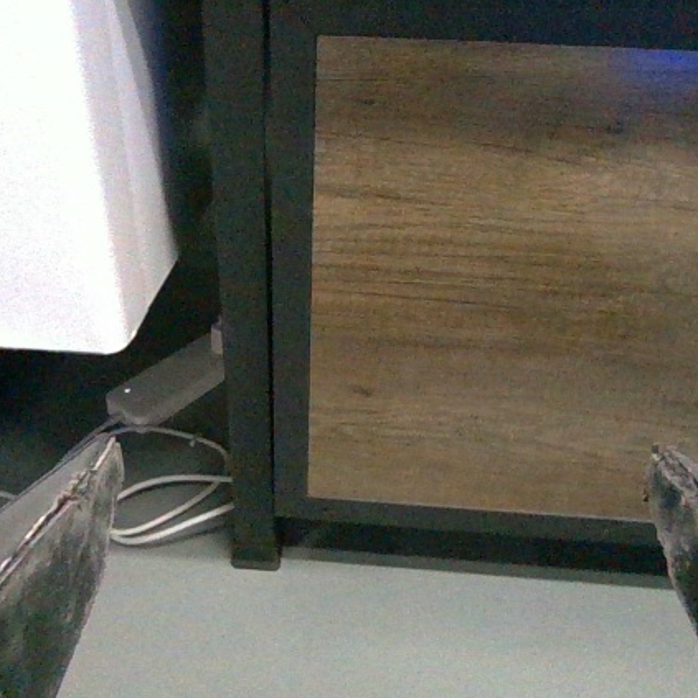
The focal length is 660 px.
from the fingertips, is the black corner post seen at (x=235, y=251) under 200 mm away No
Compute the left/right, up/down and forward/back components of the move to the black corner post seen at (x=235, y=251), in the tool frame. 72 mm to the left; 124 mm down; 362 mm forward
